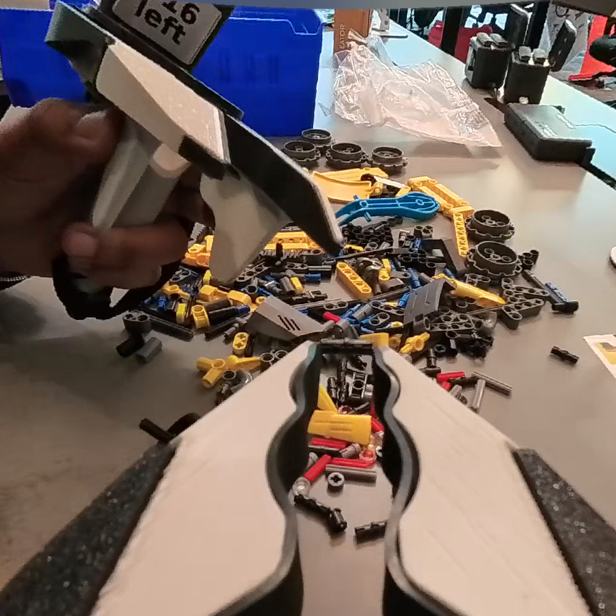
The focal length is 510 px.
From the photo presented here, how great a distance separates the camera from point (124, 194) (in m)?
0.186

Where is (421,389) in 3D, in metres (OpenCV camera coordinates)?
(0.026, 0.019, 0.110)

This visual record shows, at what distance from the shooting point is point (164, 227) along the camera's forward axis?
0.843 feet

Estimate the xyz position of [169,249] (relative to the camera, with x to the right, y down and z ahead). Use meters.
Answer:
(-0.064, -0.025, 0.258)

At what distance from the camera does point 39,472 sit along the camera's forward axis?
0.224m

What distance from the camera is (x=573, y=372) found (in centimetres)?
27.8

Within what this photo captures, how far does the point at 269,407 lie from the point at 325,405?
15.0 centimetres

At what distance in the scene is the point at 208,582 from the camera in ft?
0.216

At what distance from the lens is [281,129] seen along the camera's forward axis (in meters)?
0.583

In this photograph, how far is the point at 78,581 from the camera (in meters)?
0.068

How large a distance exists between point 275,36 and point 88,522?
523 millimetres

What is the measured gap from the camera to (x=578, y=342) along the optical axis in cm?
30.3

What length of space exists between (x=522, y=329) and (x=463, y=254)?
0.083m

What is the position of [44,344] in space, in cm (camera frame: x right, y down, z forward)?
(-14.4, 2.3, 29.6)

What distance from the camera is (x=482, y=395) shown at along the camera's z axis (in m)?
0.258
